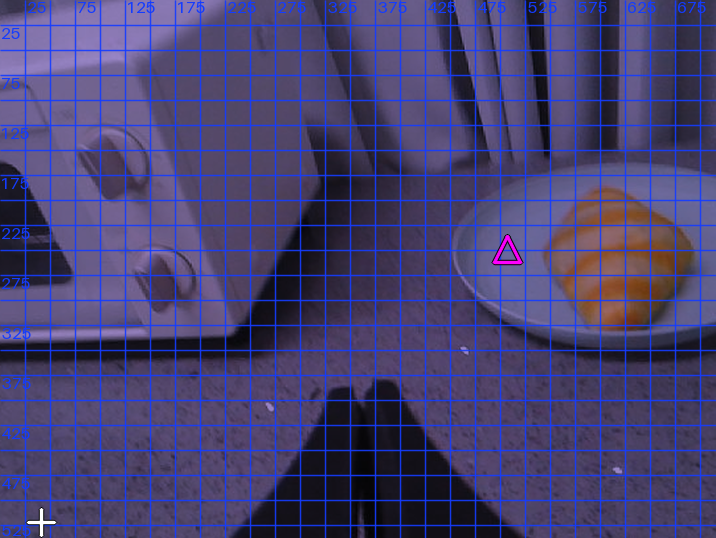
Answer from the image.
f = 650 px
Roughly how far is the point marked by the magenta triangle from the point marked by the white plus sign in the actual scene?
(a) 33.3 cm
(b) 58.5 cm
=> a
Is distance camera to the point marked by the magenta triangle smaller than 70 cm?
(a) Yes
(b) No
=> a
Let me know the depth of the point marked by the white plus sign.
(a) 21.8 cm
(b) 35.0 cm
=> b
